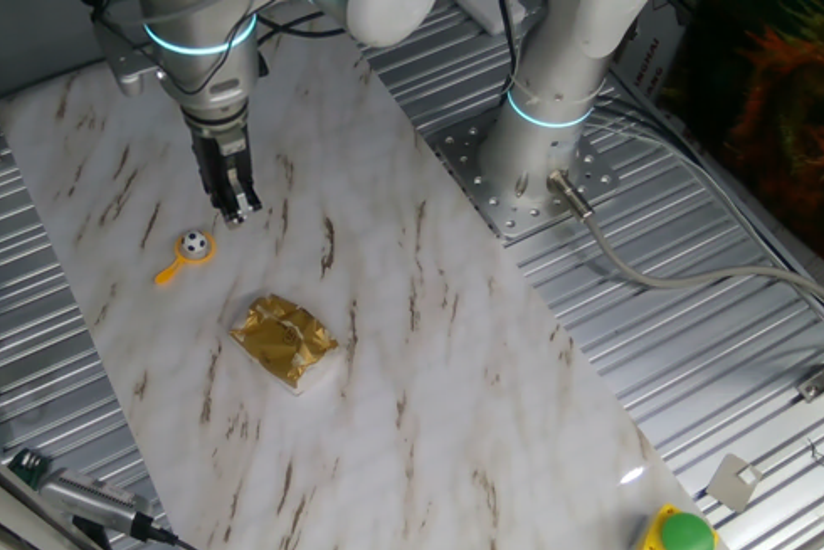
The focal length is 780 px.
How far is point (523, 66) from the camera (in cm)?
104.0
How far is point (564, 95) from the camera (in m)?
1.033
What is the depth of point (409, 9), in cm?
64.5
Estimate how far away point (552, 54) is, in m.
0.987
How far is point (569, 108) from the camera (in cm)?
105.6
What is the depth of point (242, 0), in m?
0.664
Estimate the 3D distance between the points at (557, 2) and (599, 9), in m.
0.059
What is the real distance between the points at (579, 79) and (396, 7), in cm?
46.2
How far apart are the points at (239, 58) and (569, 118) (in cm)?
54.7
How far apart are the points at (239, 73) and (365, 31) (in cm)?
14.3
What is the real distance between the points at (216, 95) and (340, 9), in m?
0.156
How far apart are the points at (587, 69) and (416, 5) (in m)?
0.430
